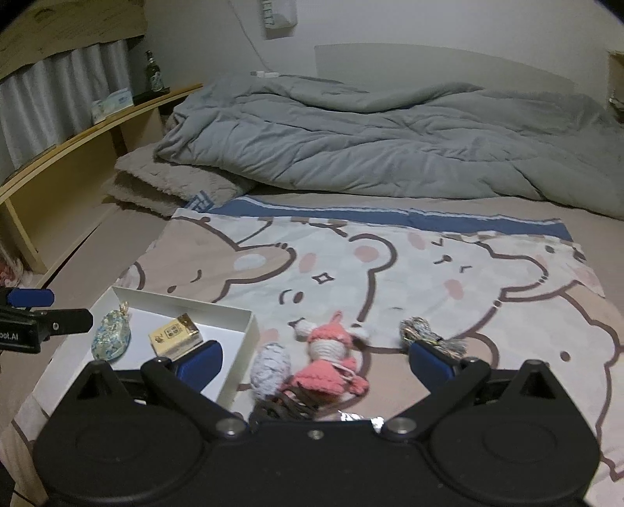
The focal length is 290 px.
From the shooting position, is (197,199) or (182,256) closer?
(182,256)

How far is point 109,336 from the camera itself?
37.6cm

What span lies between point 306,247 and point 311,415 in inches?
12.60

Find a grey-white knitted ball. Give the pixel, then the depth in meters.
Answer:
[269, 369], 0.312 meters

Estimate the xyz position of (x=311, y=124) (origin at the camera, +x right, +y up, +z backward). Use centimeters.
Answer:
(-2.0, 43.8, -78.9)

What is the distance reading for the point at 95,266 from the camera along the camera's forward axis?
0.593 meters

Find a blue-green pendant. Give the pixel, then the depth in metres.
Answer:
(111, 341), 0.373 metres

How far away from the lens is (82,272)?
0.574 m

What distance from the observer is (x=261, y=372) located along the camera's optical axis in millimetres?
308

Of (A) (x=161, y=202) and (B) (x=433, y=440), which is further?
(A) (x=161, y=202)

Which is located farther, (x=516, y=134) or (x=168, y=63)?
(x=168, y=63)

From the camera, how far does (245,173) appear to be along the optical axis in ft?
2.398

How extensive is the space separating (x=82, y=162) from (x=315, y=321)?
1106 millimetres

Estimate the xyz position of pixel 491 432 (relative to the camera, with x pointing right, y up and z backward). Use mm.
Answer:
(37, -34, -47)

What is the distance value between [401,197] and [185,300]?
555 mm

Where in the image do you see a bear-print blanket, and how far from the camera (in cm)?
[390, 265], 48.7 cm

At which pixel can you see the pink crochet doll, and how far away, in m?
(332, 359), 0.335 m

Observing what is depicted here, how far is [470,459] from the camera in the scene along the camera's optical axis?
0.041 m

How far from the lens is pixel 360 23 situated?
820 millimetres

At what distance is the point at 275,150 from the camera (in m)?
0.706

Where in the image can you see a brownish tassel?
[425, 334]

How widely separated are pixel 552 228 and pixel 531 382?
665 millimetres
